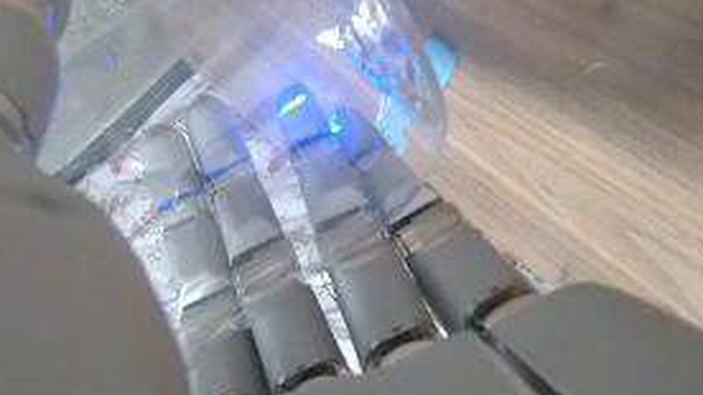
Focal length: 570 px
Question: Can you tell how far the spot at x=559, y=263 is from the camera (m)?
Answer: approx. 0.264 m

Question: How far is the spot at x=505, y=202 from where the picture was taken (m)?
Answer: approx. 0.263 m

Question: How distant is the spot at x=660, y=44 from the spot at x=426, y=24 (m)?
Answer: approx. 0.090 m

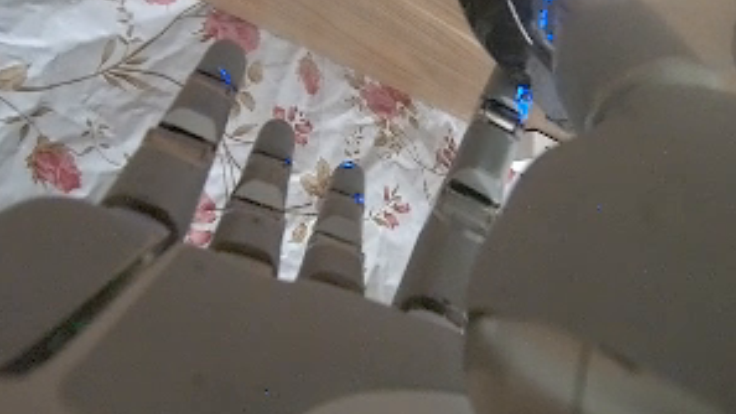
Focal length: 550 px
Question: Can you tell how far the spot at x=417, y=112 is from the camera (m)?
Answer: approx. 0.757 m

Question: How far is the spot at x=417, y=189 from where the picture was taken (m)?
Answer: approx. 0.708 m

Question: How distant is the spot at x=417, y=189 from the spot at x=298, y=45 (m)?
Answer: approx. 0.222 m

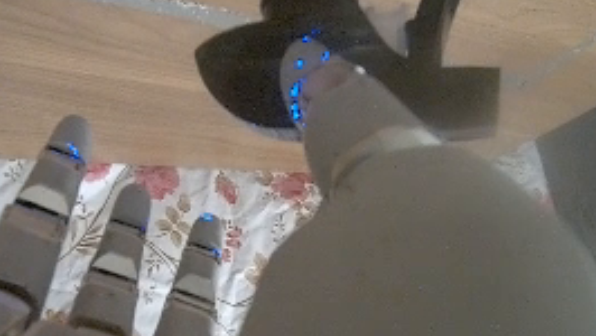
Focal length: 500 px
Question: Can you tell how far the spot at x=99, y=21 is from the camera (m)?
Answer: approx. 0.400 m

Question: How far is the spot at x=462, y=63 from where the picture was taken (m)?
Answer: approx. 0.620 m

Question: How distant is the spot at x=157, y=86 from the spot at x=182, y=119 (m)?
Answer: approx. 0.074 m

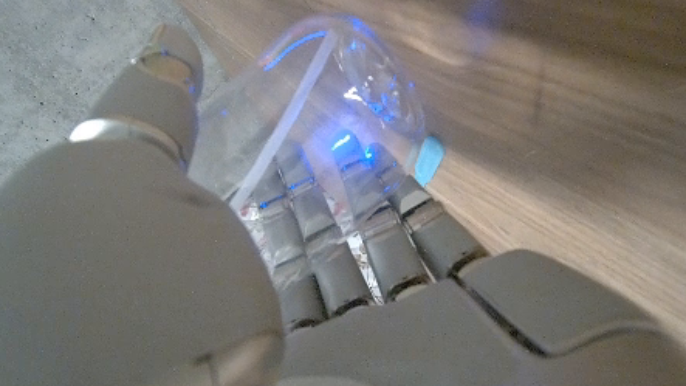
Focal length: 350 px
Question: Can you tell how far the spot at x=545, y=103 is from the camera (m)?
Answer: approx. 0.122 m

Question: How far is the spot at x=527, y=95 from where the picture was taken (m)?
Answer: approx. 0.126 m

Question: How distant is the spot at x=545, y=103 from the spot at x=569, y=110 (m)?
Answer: approx. 0.008 m

